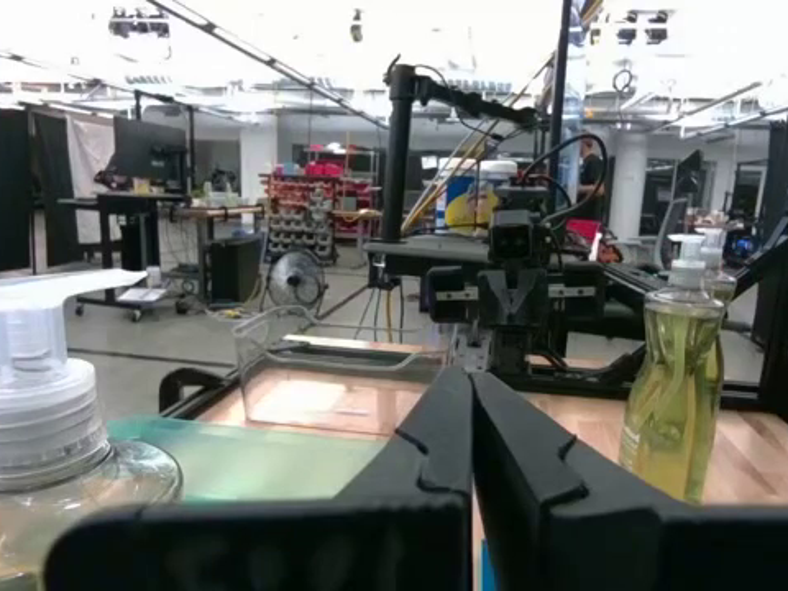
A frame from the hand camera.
The estimated depth of the pump bottle at (x=36, y=444) from the camera is 12.6 cm.
The lateral offset of the pump bottle at (x=36, y=444) from the gripper fingertips is 10.4 cm to the left.
Seen from the wrist camera, the pump bottle at (x=36, y=444) sits off the gripper axis vertically, at 2.0 cm down.
